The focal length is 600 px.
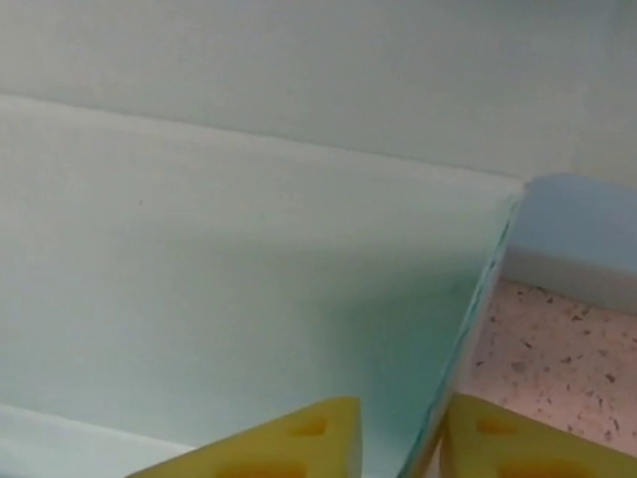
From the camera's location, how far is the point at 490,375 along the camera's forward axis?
17.7 centimetres

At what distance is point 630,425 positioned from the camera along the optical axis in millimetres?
169

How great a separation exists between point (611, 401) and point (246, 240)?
128 mm

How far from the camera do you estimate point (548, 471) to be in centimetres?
6.9

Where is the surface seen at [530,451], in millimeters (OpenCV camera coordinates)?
(26, 26, 71)

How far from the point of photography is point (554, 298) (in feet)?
0.590

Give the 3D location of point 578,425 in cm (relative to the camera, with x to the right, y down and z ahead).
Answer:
(7.7, 5.5, 17.1)

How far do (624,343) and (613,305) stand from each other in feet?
0.041

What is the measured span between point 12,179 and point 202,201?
3.4cm

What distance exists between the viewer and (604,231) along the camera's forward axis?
0.467 ft

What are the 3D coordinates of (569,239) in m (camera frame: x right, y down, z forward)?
(0.063, 0.000, 0.144)

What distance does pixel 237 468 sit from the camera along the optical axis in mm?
74

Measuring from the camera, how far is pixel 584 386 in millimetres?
173

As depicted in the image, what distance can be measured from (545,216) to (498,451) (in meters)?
0.089

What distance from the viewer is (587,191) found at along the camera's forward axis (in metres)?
0.146

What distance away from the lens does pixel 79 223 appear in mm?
112
